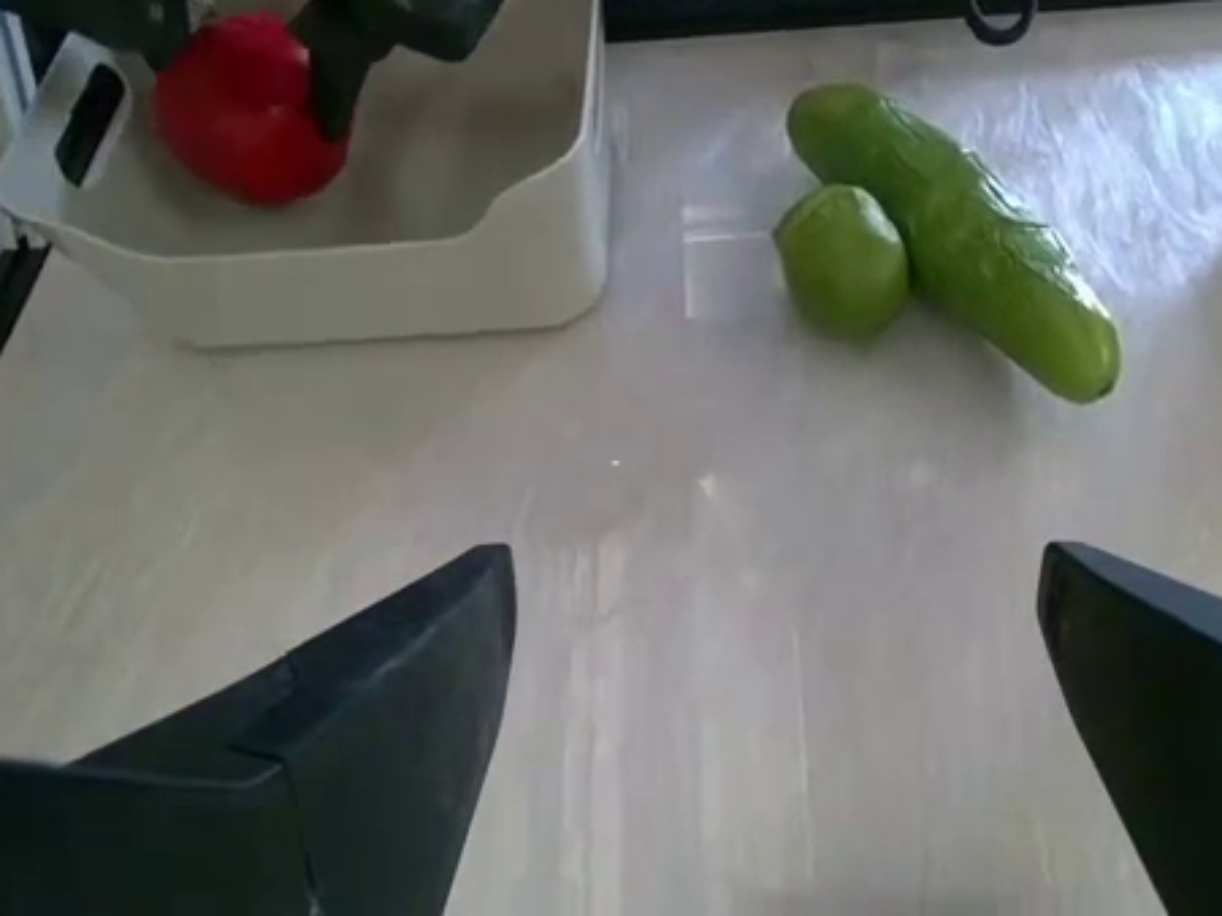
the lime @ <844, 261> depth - 11.8 inches
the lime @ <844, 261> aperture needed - 1.6 inches
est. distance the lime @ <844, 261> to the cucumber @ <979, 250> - 1.8 inches
